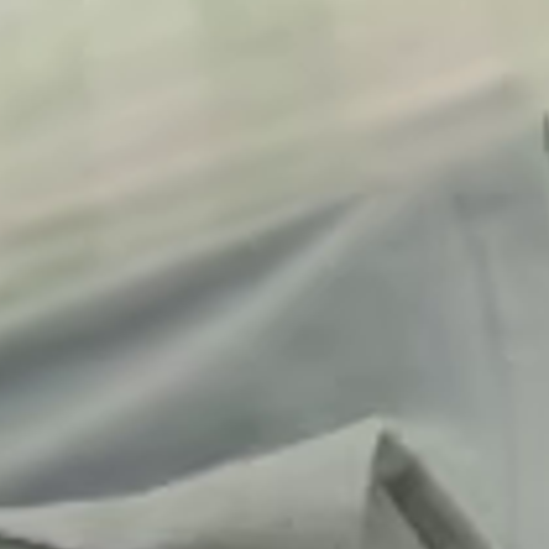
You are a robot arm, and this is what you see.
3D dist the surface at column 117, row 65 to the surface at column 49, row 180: 0.04 m
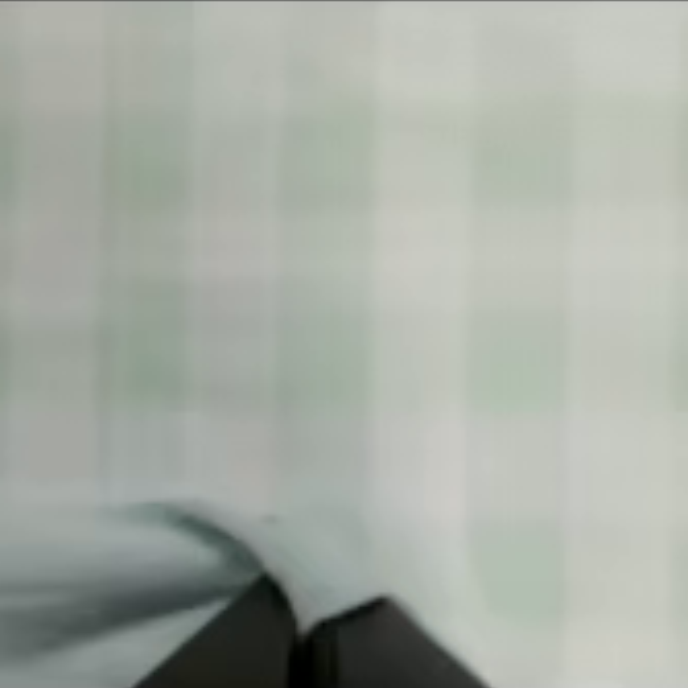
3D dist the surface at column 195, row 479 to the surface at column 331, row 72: 0.18 m
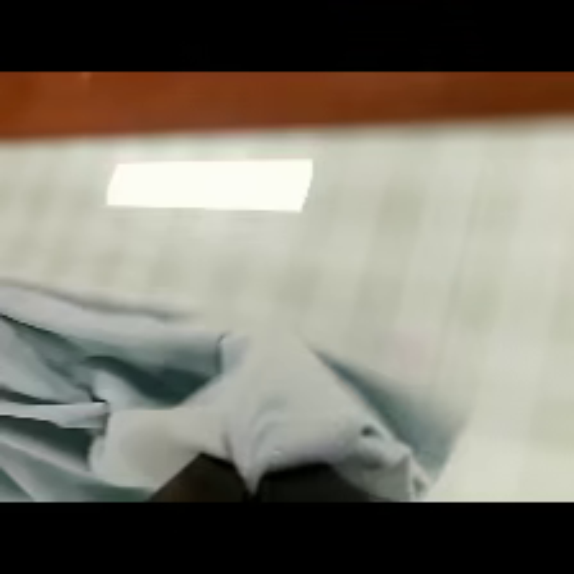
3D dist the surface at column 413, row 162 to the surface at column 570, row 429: 0.26 m
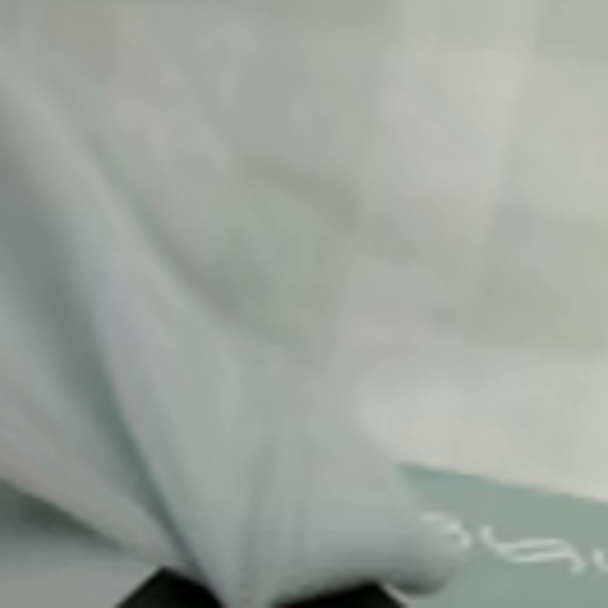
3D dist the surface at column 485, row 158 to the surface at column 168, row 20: 0.10 m
